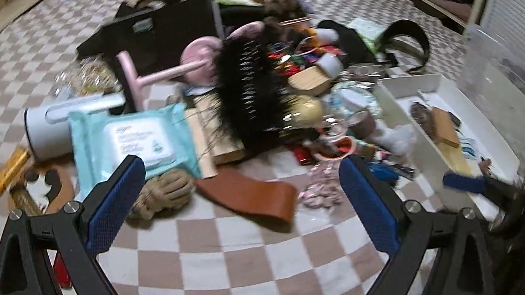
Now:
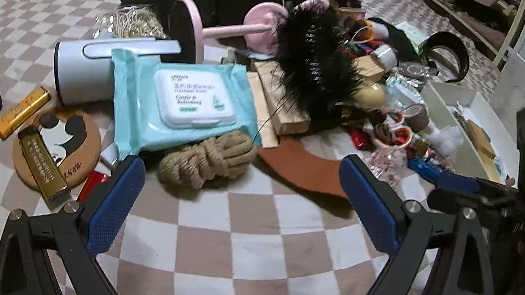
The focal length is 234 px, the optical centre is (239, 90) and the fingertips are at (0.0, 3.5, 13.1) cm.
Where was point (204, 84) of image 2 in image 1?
[145, 131]
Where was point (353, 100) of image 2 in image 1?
[284, 123]
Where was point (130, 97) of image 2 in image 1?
[87, 151]
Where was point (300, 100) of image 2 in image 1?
[234, 130]
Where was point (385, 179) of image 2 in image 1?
[328, 191]
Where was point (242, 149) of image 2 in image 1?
[177, 184]
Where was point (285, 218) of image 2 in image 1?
[226, 237]
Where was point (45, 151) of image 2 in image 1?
[32, 202]
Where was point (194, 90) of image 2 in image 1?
[136, 138]
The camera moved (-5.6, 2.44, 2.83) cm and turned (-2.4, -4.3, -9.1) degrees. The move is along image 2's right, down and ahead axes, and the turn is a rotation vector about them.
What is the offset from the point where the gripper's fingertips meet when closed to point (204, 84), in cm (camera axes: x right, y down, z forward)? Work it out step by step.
Same point in image 1: (145, 131)
Lens distortion: too large to triangulate
Depth ≈ 21.3 cm
Right of the camera = (x - centre x) * depth / focal length = (204 - 239) * 21.3 / 234 = -3.2 cm
Down from the camera = (y - centre y) * depth / focal length = (84 - 90) * 21.3 / 234 = -0.5 cm
From the fingertips = (right, down, depth) - fingertips = (-3.2, -0.5, 21.3) - (0.0, 3.5, 13.1) = (-3.2, -4.0, 8.2) cm
If I closed now, would that point be between the fingertips? no
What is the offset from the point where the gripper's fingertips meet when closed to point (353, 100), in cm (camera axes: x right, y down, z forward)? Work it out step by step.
Same point in image 1: (284, 123)
Lens distortion: too large to triangulate
Depth ≈ 22.5 cm
Right of the camera ≈ 11.9 cm
Down from the camera ≈ 1.0 cm
From the fingertips = (right, down, depth) - fingertips = (11.9, 1.0, 22.5) - (0.0, 3.5, 13.1) = (11.9, -2.5, 9.4) cm
If I closed now, would that point be between the fingertips? no
